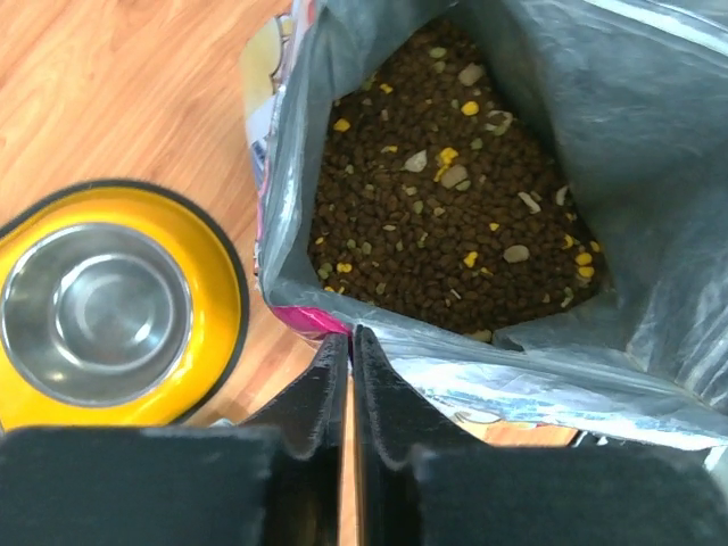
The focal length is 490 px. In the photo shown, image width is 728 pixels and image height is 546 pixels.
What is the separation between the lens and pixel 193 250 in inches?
15.13

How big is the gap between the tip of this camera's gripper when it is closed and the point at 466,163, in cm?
22.6

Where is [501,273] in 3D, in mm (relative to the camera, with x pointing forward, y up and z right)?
(332, 0, 92)

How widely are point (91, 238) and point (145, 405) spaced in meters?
0.134

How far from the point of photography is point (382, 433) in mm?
73

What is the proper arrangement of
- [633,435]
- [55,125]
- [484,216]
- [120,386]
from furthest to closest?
[55,125] → [120,386] → [484,216] → [633,435]

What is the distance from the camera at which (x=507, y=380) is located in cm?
14.2

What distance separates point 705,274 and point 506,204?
0.169m

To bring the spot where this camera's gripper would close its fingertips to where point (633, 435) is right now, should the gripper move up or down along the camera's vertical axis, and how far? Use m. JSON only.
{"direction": "down", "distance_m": 0.026}

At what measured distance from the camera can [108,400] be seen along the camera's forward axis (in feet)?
1.188

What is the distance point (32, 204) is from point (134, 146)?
96 millimetres

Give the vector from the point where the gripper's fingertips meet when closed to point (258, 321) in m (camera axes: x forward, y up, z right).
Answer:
(0.273, -0.023, -0.086)

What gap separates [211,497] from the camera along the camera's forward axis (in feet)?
0.102

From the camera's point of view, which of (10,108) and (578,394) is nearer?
(578,394)

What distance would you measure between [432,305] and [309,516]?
287 millimetres

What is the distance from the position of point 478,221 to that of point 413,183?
51 mm

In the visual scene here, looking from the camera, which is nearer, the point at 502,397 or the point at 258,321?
the point at 502,397

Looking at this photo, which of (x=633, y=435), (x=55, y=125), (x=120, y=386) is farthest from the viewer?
(x=55, y=125)

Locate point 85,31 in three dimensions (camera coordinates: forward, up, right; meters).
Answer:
(0.406, 0.203, -0.233)

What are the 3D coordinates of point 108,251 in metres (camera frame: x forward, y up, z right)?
(0.386, 0.017, -0.203)

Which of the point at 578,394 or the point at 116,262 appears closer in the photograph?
the point at 578,394

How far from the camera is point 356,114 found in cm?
34.3

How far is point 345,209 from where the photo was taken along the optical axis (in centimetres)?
33.6

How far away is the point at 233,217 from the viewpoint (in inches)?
16.54

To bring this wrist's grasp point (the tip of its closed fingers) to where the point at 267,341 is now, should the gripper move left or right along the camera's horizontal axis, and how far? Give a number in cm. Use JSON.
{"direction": "left", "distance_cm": 7.9}

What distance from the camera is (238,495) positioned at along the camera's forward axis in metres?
0.031

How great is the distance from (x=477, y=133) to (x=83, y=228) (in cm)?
29.6
